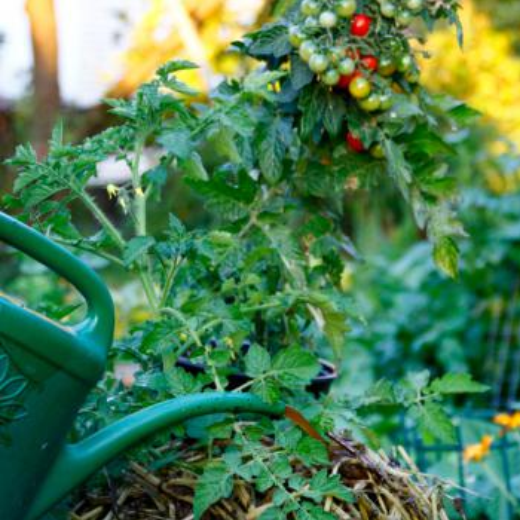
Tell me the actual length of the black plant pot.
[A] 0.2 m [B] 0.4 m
A
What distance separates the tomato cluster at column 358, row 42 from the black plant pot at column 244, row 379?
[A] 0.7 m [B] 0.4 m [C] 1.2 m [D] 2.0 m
B
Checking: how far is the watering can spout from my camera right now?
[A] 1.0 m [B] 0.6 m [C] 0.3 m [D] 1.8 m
D
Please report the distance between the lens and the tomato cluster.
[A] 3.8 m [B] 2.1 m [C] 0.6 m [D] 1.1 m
B
